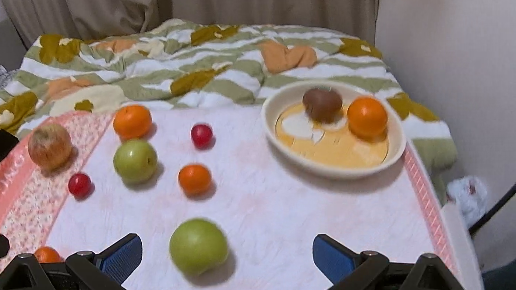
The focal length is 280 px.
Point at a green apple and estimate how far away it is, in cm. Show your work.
Location: (198, 246)
Opposite edges: (185, 221), (210, 271)
Size in the image = √((210 − 185)² + (271 − 221)²) = 56 px
Physical size ≈ 4.8 cm
Depth = focal length × physical size / size in the image = 280 × 4.8 / 56 = 24.0 cm
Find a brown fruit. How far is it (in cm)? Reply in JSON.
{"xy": [322, 104], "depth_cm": 35.6}
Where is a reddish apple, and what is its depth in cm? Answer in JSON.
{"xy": [49, 146], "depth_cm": 33.3}
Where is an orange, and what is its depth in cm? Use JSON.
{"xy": [367, 117], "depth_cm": 32.0}
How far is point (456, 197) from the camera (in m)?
0.562
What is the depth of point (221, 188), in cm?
31.7
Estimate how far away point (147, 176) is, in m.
0.320
